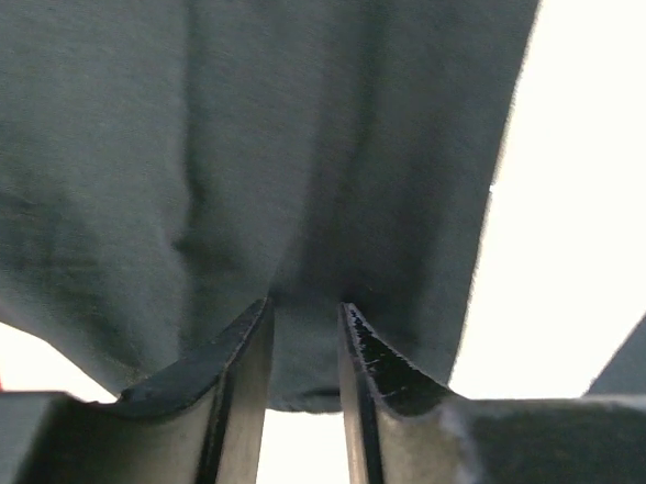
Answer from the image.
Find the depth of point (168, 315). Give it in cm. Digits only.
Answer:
16.5
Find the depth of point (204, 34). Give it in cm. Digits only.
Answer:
11.6
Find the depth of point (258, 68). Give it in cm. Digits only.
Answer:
11.7
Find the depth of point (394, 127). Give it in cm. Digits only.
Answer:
11.3
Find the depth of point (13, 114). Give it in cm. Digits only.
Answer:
13.8
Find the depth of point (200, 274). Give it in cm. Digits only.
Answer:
15.4
